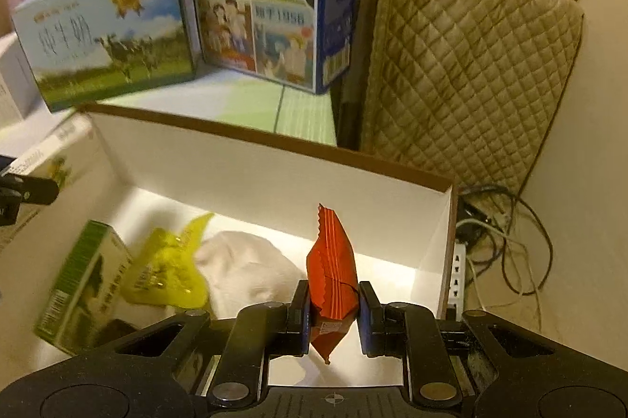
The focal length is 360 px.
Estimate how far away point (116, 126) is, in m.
0.28
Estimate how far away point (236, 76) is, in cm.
49.8
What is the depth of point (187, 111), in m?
0.45
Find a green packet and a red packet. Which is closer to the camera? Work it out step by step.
Green packet: pixel (83, 294), depth ≈ 22.5 cm
Red packet: pixel (330, 265), depth ≈ 12.5 cm
Comparison: 12.5 < 22.5
Answer: red packet
